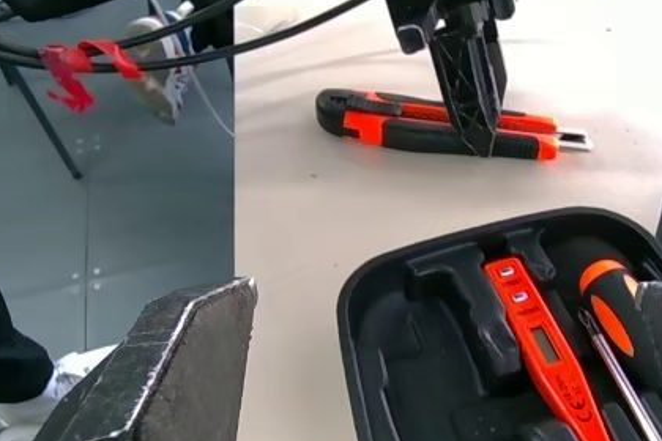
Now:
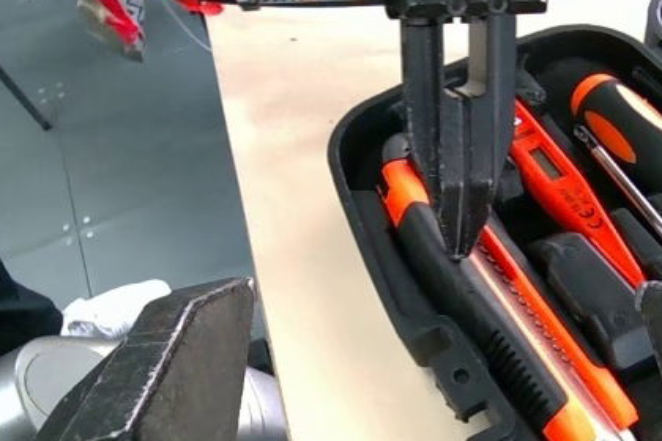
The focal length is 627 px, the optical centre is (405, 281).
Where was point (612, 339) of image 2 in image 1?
out of view
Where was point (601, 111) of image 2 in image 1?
[605, 297]
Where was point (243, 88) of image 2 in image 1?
[265, 215]
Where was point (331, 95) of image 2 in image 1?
[348, 235]
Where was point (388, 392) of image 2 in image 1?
out of view
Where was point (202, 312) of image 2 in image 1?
on the gripper
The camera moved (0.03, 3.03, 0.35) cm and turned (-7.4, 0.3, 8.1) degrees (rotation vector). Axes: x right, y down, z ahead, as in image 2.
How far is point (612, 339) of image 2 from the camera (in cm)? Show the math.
In image 1: out of view, so can't triangulate
Depth by eye ≈ 19.1 cm
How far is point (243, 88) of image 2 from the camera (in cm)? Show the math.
In image 1: (265, 215)
Lens distortion: small
Corrected for the turn = (265, 215) rotated by (7.4, -0.3, -8.1) degrees = (245, 153)
Parallax in y = 153 − 88 = 65 px
Pixels from centre = 153 − 281 = -128 px
Depth = (focal length × move down − pixels from centre × move ahead) ÷ parallax = (627 × 3.03 − (-128) × 0.35) ÷ 65 = (1899.81 − (-44.8)) ÷ 65 = 1944.61 ÷ 65 = 29.9 cm
